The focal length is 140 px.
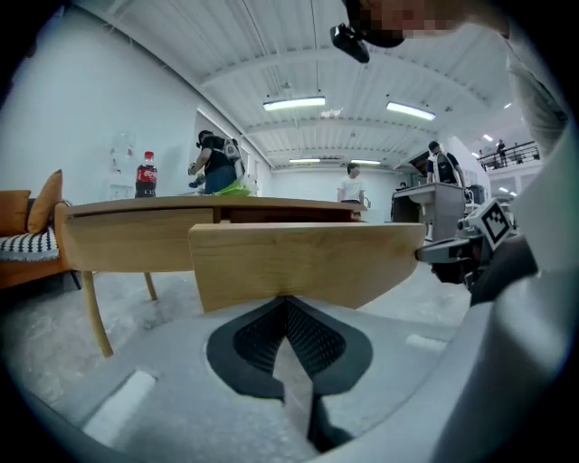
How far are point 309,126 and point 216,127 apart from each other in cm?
228.9

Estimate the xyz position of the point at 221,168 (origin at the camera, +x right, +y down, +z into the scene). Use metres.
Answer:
(-0.783, -0.753, 1.488)

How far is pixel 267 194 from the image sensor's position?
5.731m

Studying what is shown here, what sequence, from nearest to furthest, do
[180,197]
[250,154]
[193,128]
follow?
[180,197], [193,128], [250,154]

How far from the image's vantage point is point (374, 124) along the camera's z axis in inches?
103.71

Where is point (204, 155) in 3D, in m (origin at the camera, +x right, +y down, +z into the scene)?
(-0.993, -0.909, 1.398)

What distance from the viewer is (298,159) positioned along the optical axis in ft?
16.449

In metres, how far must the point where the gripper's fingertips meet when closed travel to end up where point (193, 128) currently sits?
3.019

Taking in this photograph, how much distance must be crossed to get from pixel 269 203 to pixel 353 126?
13.176 feet

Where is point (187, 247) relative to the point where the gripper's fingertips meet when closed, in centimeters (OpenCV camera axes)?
(-18.5, -2.3, 10.6)

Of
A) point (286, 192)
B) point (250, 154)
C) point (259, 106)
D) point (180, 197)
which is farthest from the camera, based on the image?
point (286, 192)

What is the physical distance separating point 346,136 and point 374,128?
103.3 centimetres

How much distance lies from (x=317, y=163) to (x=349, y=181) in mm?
3567

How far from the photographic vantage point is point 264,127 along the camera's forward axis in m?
3.228

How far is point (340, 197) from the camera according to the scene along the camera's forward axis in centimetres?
237.4

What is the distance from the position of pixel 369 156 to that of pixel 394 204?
3.986 meters

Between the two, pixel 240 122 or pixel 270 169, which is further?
pixel 270 169

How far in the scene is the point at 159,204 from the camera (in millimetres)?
171

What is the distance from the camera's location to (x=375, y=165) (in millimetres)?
4923

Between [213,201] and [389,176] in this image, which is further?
[389,176]

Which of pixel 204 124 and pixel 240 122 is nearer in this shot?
pixel 204 124

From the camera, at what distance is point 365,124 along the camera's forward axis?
269.0cm

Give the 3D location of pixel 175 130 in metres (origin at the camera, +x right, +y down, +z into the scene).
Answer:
(-1.708, -1.546, 1.477)

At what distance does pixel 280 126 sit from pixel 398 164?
16.064 feet

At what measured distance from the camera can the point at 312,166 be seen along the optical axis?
541.2 cm

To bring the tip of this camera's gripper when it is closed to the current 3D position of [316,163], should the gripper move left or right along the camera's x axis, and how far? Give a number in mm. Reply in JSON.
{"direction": "right", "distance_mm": 1257}
